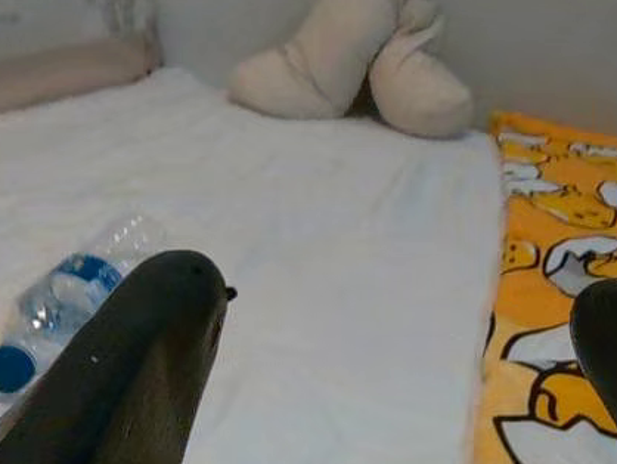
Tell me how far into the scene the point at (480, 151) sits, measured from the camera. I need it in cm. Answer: ~104.7 centimeters
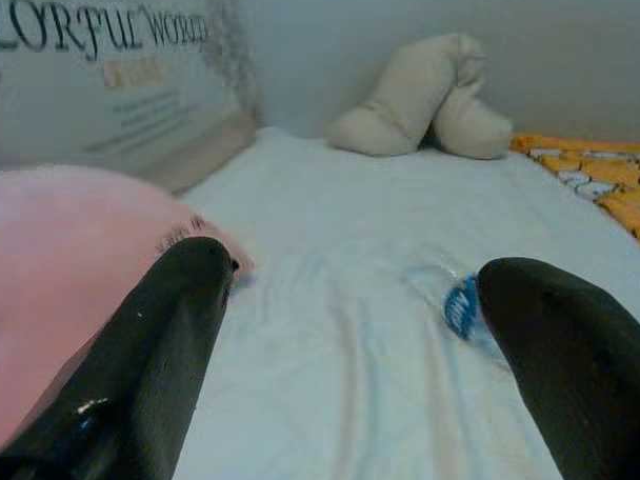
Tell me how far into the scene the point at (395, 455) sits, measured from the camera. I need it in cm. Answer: ~32.2 centimeters
